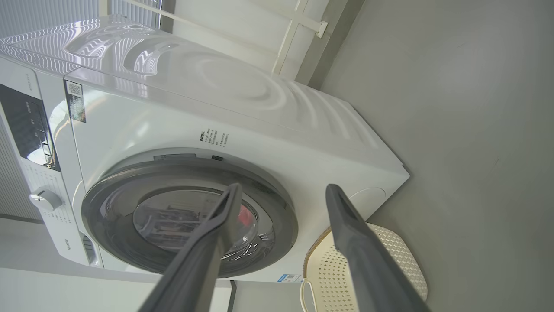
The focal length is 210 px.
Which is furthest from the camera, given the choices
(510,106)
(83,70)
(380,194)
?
(380,194)

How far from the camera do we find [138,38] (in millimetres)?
498

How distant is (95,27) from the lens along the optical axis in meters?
0.454

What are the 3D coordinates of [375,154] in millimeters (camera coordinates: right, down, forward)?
(251, -50, 537)

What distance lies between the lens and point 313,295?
0.621m

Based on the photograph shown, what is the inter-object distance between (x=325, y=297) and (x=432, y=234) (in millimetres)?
347

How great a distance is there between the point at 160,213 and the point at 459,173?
69.3 centimetres

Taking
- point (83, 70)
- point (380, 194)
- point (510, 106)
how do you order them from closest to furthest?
point (83, 70), point (510, 106), point (380, 194)

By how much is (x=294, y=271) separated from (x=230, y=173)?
56.7 centimetres

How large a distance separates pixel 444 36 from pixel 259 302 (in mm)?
1493

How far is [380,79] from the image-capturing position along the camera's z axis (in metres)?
0.749

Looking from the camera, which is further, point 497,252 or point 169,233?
point 169,233

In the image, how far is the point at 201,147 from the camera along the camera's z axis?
40.6 cm

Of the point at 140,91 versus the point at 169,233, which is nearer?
the point at 140,91

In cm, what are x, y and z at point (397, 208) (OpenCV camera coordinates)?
(32.9, 9.4, 57.2)

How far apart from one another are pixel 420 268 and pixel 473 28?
1.876 ft

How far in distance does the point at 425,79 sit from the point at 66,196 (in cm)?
93.5

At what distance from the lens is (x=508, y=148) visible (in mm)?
371

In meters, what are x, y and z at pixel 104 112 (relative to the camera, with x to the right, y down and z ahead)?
(-0.282, -0.102, 0.342)

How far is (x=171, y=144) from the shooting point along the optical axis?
39.6 cm

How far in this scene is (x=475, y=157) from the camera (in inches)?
16.60

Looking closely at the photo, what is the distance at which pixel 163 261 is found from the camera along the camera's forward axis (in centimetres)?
61.1
